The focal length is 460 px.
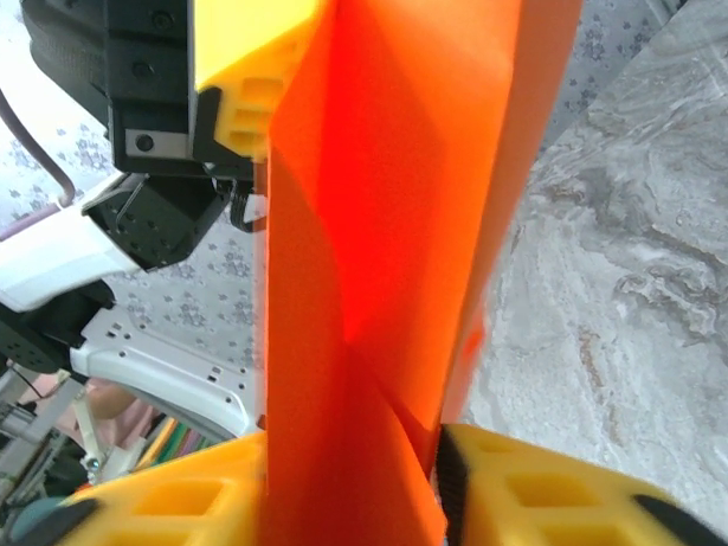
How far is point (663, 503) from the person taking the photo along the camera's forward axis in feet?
0.200

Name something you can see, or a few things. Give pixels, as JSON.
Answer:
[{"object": "paper plane", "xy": [394, 225]}]

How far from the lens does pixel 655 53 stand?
63.3 cm

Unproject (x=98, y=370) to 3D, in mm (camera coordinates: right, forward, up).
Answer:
(-241, 415, -88)

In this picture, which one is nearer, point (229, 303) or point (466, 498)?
point (466, 498)

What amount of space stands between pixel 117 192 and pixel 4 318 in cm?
21.7

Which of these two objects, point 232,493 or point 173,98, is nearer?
point 232,493

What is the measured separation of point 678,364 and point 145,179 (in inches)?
15.14

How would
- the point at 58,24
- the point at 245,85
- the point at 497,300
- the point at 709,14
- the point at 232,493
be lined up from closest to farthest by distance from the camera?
the point at 232,493 < the point at 245,85 < the point at 58,24 < the point at 497,300 < the point at 709,14

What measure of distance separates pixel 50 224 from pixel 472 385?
0.410 meters

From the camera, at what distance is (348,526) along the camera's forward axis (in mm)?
84

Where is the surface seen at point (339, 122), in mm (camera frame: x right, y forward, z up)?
(-4, 77, 25)

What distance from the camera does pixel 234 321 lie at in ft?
2.519

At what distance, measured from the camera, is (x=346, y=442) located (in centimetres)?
8.3

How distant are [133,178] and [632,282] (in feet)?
1.360

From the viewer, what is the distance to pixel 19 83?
0.620 meters

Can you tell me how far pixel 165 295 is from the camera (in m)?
0.732

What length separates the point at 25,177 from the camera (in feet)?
2.148
